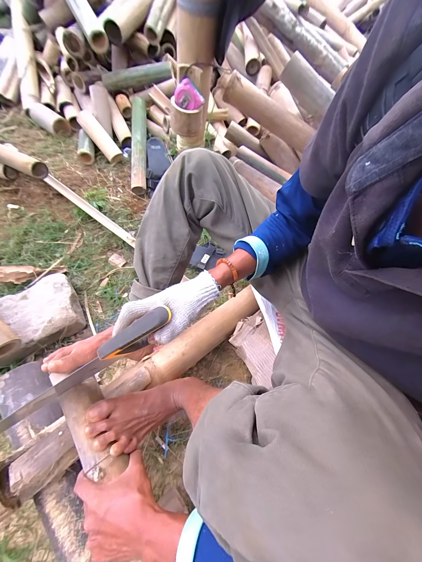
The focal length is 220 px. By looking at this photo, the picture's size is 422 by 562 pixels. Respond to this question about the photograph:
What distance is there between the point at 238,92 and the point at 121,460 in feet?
3.377

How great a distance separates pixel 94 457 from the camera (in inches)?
14.20

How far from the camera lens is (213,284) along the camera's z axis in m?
0.346

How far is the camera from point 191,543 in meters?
0.263

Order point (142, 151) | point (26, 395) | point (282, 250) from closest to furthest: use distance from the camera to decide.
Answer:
point (282, 250)
point (26, 395)
point (142, 151)

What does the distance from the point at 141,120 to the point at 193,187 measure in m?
0.752

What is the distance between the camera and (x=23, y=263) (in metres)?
0.695

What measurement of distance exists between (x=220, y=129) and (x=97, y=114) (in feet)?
1.719

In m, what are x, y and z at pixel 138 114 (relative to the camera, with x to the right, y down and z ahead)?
(-0.310, -0.710, 0.920)

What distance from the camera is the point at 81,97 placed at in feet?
3.303

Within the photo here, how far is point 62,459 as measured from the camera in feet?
1.353

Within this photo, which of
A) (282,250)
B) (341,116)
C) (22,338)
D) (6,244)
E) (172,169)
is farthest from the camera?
(6,244)

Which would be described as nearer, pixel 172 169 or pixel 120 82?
pixel 172 169

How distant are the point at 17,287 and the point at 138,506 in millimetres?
697

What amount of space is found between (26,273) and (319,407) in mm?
840

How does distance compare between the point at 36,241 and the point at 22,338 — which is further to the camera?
the point at 36,241

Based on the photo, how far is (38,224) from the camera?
29.45 inches

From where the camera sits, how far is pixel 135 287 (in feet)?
1.686

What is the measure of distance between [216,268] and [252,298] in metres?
0.328

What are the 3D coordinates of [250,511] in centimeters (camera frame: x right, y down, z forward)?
(2.3, 13.7, 12.8)

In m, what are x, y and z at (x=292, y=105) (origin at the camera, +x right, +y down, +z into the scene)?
(0.339, -0.734, 0.902)

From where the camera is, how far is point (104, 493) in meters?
0.333

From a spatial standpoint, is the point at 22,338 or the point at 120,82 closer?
the point at 22,338
